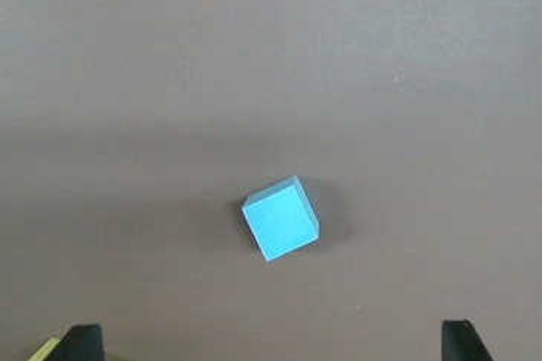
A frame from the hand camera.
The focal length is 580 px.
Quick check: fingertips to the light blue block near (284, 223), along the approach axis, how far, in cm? 41.0 centimeters ahead.
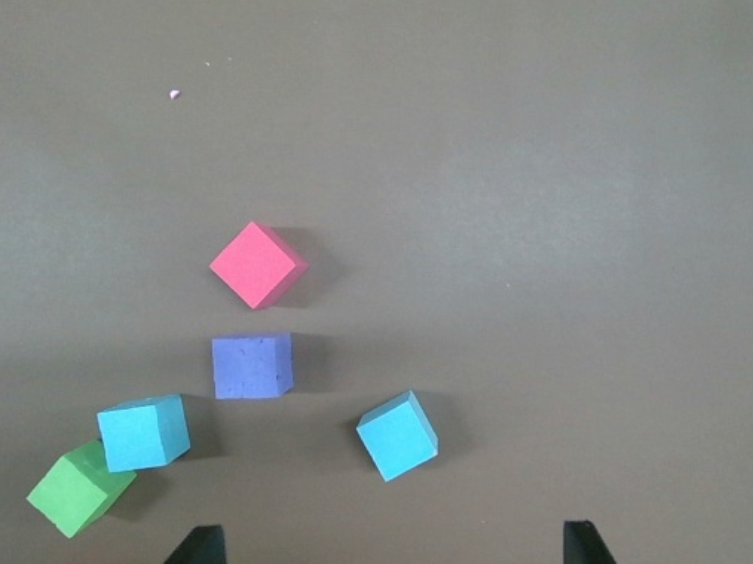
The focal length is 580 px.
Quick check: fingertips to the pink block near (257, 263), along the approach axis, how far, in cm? 39.3 centimeters ahead.
